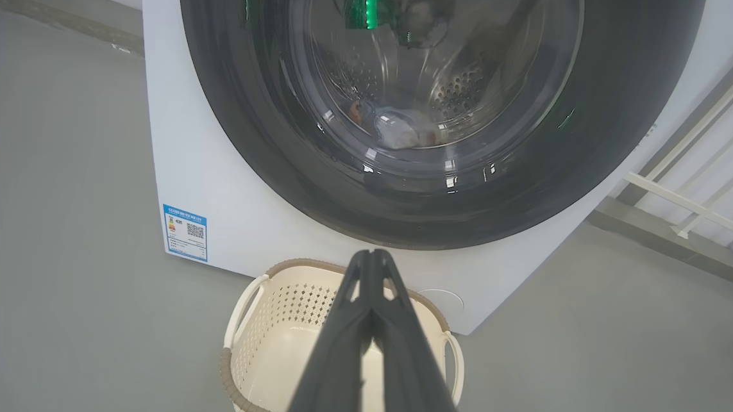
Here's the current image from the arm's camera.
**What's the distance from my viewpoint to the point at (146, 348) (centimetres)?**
43.7 centimetres.

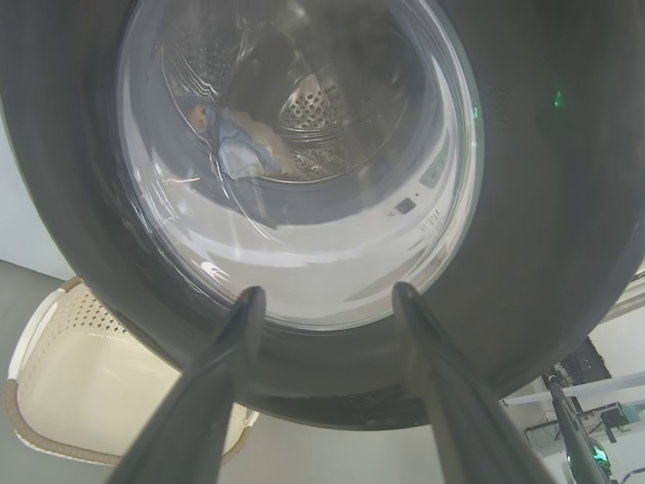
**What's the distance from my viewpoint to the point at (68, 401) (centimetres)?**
46.1 centimetres.

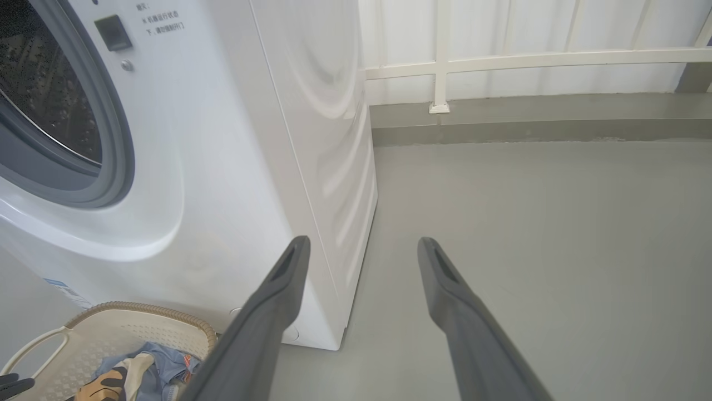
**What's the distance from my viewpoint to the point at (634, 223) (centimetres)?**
58.8 centimetres.

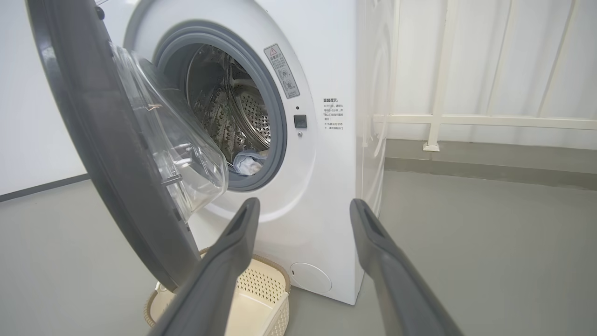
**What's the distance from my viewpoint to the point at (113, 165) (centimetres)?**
18.3 centimetres.

